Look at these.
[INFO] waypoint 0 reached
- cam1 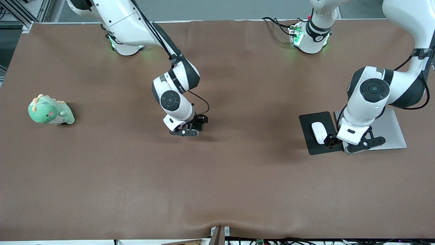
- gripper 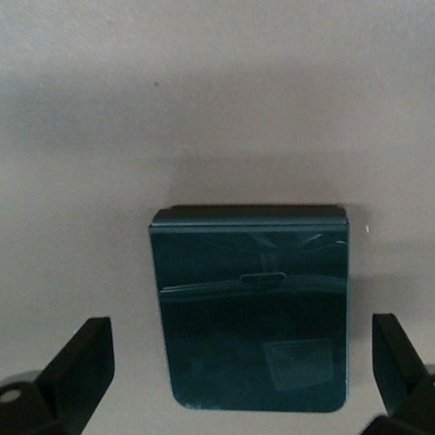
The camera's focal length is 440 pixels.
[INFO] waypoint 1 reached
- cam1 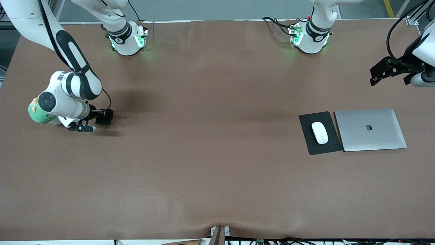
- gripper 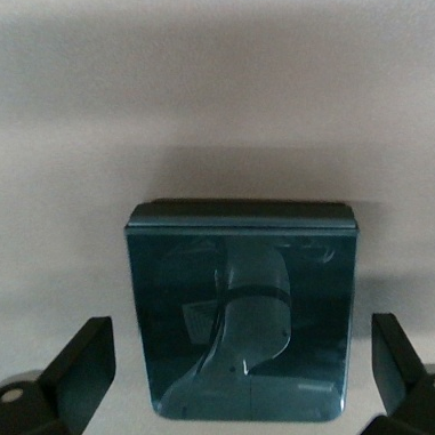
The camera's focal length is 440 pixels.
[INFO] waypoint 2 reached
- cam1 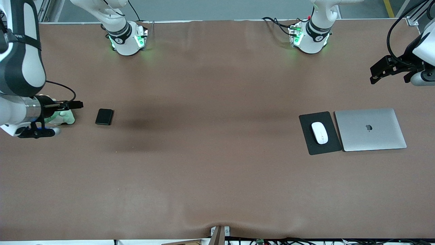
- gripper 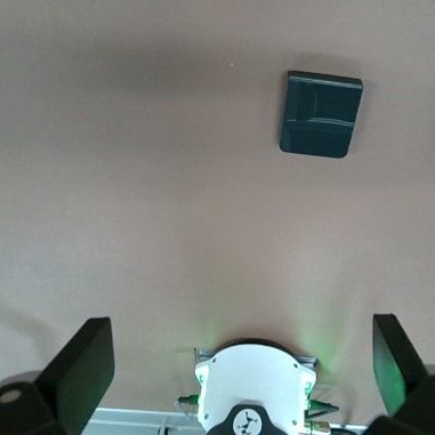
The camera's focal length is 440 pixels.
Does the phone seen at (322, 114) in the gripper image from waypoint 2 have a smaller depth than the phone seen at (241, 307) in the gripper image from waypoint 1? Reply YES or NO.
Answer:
NO
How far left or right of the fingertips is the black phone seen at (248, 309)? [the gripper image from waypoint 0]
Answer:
0.2 centimetres to the right
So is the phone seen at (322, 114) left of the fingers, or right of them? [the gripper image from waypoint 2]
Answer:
right
